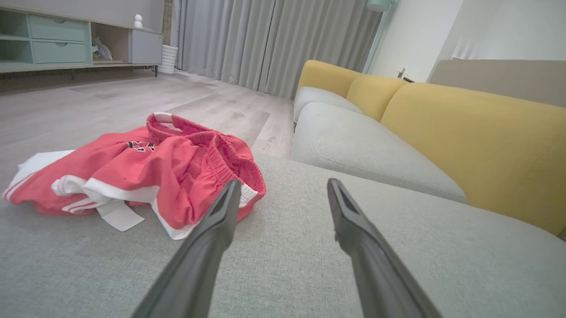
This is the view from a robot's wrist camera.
If I'm looking through this camera, how far away is the garment seen at (145, 172) in inches? No need to be exact. Answer in JSON.
Answer: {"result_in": 8}
Please estimate how far point (322, 57) lies from the garment seen at (145, 172). [inches] No need to be exact. Answer in JSON.
Answer: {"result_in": 150}
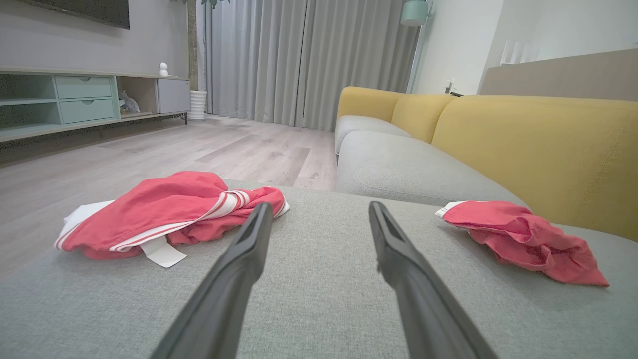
If I'm looking through this camera, how far away is point (275, 143) in inches? No need to be exact. Answer in JSON.
Answer: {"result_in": 100}
Please estimate how far the curtains seen at (309, 60) lies from point (102, 190). [inches] No need to be exact. Answer in JSON.
Answer: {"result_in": 125}
